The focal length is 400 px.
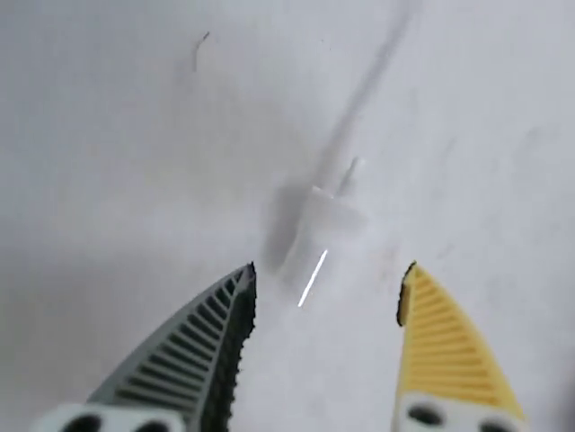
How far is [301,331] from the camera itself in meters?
0.167

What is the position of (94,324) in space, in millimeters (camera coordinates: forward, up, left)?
(166, -44, 79)

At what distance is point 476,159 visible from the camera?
16.6cm

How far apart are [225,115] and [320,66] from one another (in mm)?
43

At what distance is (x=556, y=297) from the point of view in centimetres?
16.7

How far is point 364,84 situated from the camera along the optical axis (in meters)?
0.165

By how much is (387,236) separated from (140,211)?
0.333ft

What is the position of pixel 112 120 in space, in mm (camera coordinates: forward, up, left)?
(165, 39, 71)

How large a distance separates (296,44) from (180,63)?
0.157 feet

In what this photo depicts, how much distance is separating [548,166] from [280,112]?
11.2cm

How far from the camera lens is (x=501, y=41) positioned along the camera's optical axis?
165mm

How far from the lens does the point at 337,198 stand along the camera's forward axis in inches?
6.53

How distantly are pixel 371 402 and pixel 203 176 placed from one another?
11.5 centimetres

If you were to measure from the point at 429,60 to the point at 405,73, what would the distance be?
0.035ft

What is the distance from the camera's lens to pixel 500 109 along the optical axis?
166 mm

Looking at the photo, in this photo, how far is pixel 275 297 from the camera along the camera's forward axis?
166 millimetres

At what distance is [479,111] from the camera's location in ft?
0.543

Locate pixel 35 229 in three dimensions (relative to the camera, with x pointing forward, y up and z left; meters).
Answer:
(0.165, -0.005, 0.103)
